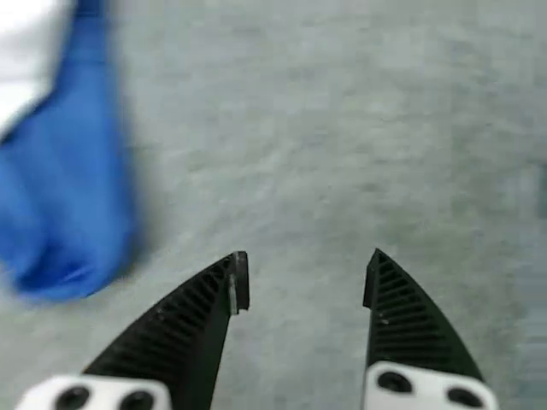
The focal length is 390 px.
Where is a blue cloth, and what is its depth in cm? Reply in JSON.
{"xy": [69, 221], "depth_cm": 16.8}
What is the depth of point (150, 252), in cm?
18.7
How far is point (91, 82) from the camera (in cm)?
17.3
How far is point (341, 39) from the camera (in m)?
0.18
